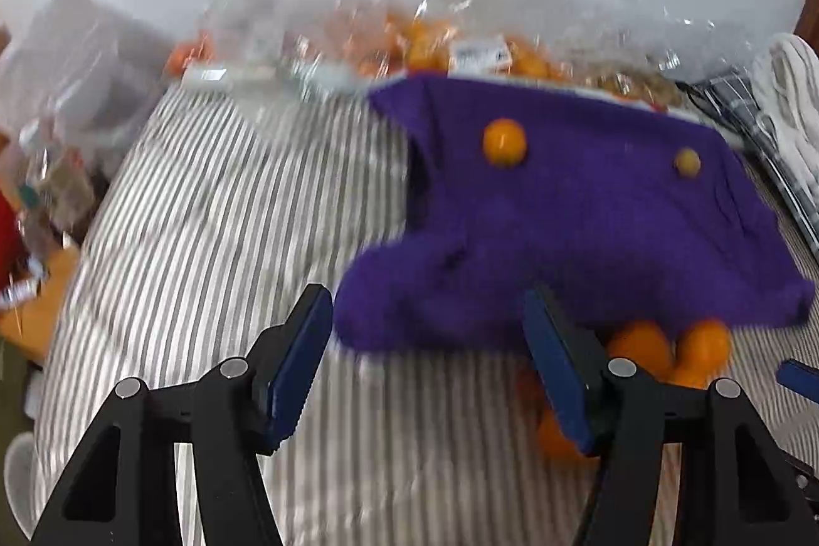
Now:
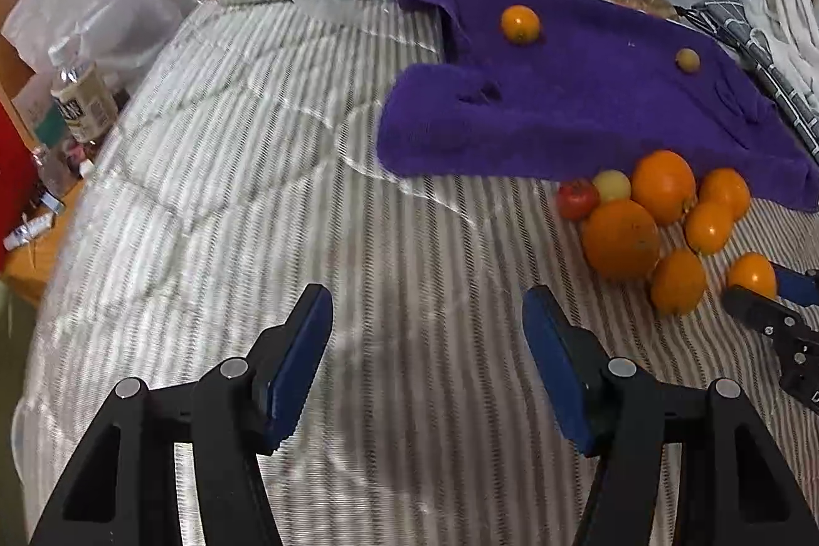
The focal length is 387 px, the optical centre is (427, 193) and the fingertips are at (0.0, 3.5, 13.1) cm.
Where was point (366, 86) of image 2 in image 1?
[329, 233]
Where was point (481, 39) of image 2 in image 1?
[460, 164]
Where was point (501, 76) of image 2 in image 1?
[479, 215]
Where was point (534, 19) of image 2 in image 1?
[520, 136]
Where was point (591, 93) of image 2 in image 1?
[578, 219]
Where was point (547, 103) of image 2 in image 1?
[529, 240]
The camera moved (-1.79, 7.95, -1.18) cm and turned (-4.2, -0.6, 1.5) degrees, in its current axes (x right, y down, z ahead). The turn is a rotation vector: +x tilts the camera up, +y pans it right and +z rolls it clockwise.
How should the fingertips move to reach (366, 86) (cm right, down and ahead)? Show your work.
In image 1: (329, 233)
Lens distortion: small
Without the rotation = (329, 233) rotated by (4.2, 0.6, -1.5) degrees = (334, 207)
Parallax in y = 207 − 86 = 121 px
Pixels from centre = 207 − 193 = 14 px
Depth = (focal length × move down − pixels from centre × move ahead) / parallax = (387 × 7.95 − 14 × (-1.18)) / 121 = (3076.65 − (-16.52)) / 121 = 3093.17 / 121 = 25.6 cm
Right of the camera ≈ -4.2 cm
Down from the camera ≈ -7.3 cm
From the fingertips = (right, down, depth) − fingertips = (-4.2, -7.3, 25.6) − (0.0, 3.5, 13.1) = (-4.2, -10.8, 12.5) cm
Would the fingertips close on that exact spot? no
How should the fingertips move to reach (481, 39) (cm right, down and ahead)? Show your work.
In image 1: (460, 164)
Lens distortion: too large to triangulate
Depth ≈ 28.9 cm
Right of the camera ≈ 4.3 cm
Down from the camera ≈ -12.2 cm
From the fingertips = (right, down, depth) − fingertips = (4.3, -12.2, 28.9) − (0.0, 3.5, 13.1) = (4.3, -15.7, 15.8) cm
Would the fingertips close on that exact spot? no
